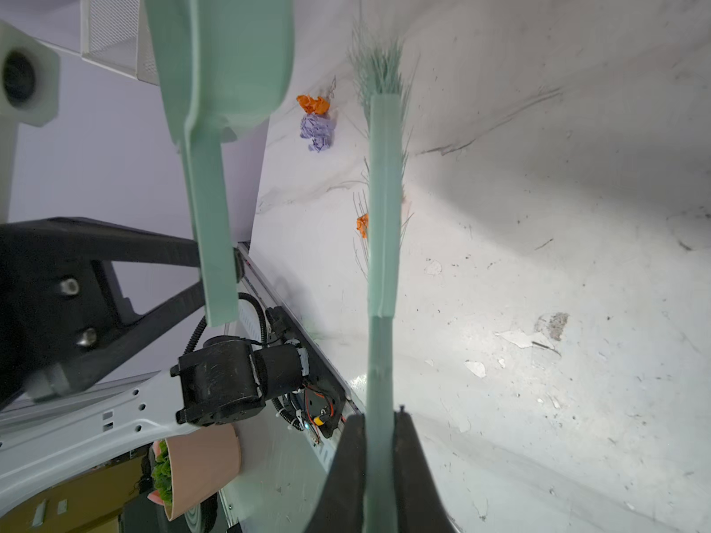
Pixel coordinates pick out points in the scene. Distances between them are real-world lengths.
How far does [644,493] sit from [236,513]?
0.762 meters

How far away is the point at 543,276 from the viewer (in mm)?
195

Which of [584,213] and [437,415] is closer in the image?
[584,213]

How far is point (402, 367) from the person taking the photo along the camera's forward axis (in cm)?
29.7

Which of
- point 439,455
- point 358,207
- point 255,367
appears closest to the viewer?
point 439,455

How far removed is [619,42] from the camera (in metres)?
0.159

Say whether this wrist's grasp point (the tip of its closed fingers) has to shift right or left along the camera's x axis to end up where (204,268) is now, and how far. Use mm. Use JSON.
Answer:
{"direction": "left", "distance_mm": 69}

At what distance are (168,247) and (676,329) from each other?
25.5 cm

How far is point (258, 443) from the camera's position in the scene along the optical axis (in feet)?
1.917

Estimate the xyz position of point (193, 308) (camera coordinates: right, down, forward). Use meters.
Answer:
(-0.076, 0.018, 0.148)

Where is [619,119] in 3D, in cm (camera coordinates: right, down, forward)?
(15.3, -7.9, 16.0)

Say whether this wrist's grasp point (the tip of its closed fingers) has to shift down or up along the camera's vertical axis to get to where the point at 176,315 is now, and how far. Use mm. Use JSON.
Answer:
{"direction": "up", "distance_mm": 27}

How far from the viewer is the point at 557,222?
0.187 meters

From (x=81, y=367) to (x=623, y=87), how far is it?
0.298 m

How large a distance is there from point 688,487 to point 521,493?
0.096 metres

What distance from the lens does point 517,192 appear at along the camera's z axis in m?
0.206

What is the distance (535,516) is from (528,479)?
0.074ft

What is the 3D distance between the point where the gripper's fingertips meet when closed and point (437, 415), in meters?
0.199

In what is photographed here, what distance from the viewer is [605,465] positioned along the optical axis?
17.2cm

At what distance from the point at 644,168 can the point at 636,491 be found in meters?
0.170

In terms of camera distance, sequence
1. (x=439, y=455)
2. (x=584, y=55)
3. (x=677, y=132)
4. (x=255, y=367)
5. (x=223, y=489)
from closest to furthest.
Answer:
(x=677, y=132) < (x=584, y=55) < (x=439, y=455) < (x=255, y=367) < (x=223, y=489)

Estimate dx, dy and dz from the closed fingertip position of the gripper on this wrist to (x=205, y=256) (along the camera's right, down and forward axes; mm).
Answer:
(-68, -52, 36)

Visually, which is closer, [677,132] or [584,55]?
[677,132]

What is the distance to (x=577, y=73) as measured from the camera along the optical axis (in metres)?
0.175

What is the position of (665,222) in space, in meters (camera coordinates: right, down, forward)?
(0.166, -0.022, 0.148)

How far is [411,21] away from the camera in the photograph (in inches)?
10.83

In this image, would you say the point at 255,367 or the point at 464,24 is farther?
the point at 255,367
